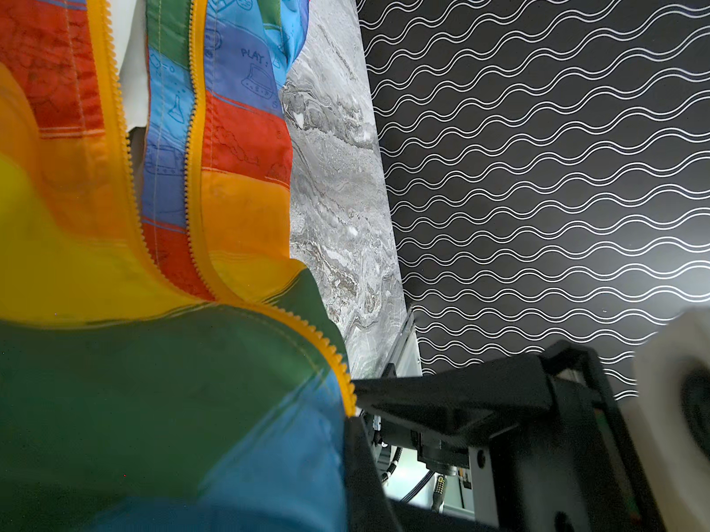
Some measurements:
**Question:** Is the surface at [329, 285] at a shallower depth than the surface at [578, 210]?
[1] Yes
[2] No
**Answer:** 1

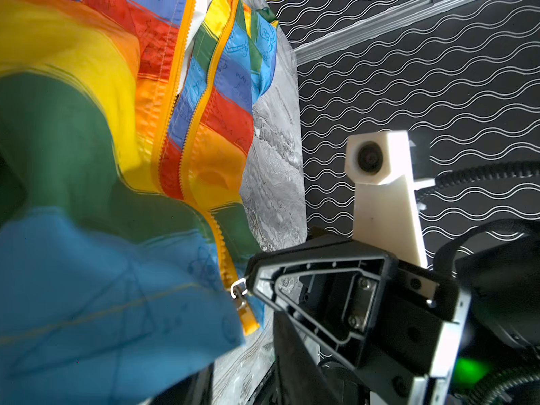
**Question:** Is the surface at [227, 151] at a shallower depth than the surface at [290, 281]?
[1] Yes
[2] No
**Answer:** 2

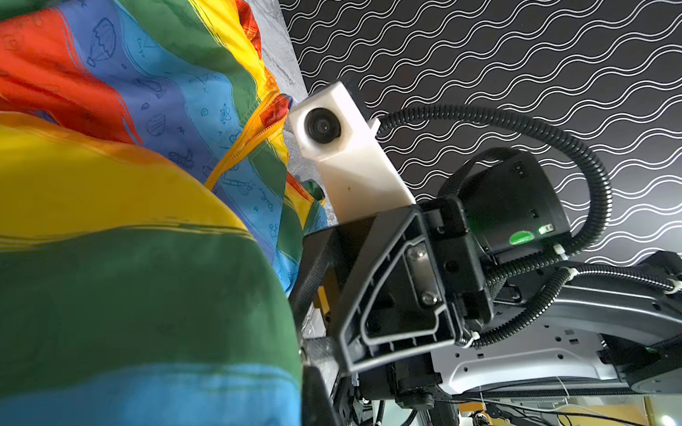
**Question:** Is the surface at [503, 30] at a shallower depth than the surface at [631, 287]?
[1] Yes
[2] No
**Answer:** 2

